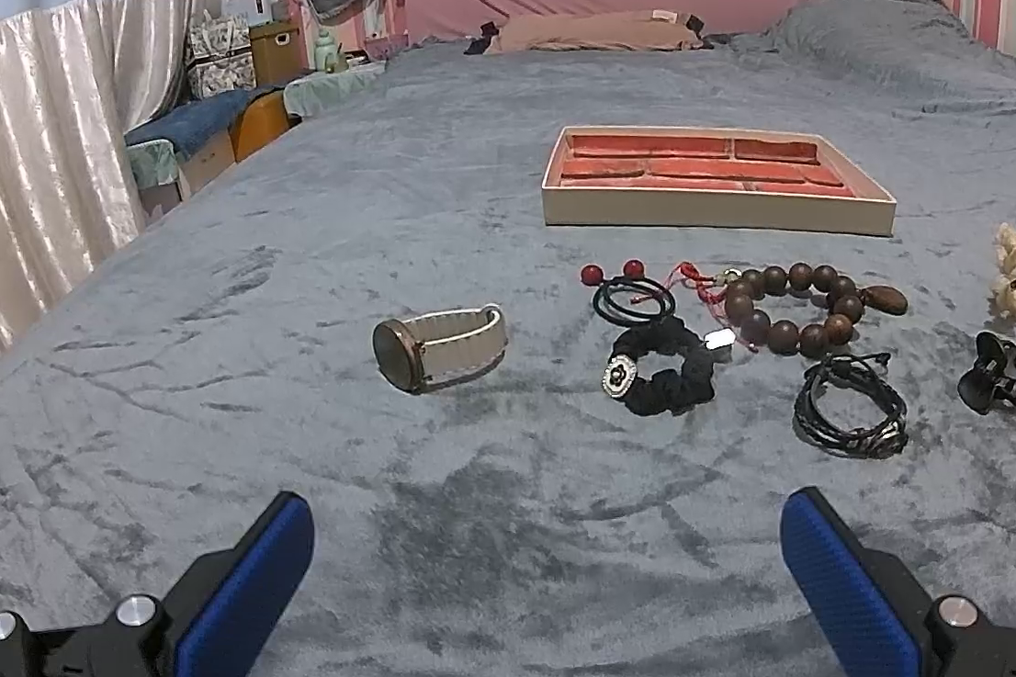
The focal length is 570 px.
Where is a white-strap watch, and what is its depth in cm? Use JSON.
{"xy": [439, 348], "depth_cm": 31.5}
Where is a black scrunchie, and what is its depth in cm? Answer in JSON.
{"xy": [667, 371], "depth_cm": 29.5}
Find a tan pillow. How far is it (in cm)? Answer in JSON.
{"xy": [598, 31], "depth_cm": 171.2}
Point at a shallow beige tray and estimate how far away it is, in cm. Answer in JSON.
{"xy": [717, 213], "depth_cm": 47.3}
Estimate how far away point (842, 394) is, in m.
0.291
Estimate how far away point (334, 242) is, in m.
0.495
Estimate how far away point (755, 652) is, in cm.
17.3
